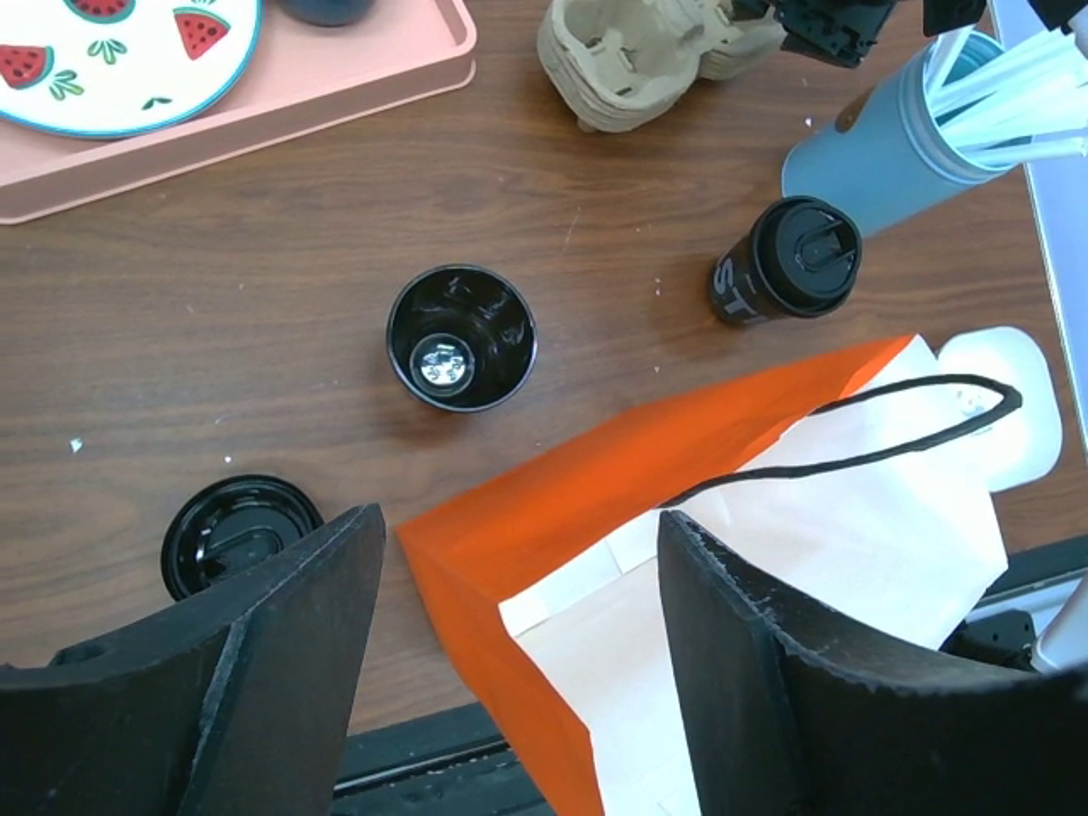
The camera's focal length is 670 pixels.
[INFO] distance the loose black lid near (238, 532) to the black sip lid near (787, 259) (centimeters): 40
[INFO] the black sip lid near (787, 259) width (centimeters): 8
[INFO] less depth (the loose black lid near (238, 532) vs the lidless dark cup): loose black lid
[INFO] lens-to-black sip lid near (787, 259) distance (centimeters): 46
